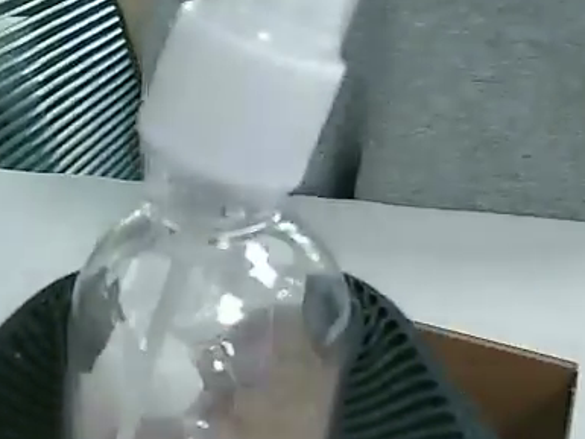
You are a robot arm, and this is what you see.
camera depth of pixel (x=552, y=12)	433 mm
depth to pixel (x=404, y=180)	543 mm
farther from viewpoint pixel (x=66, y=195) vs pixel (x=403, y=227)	pixel (x=66, y=195)
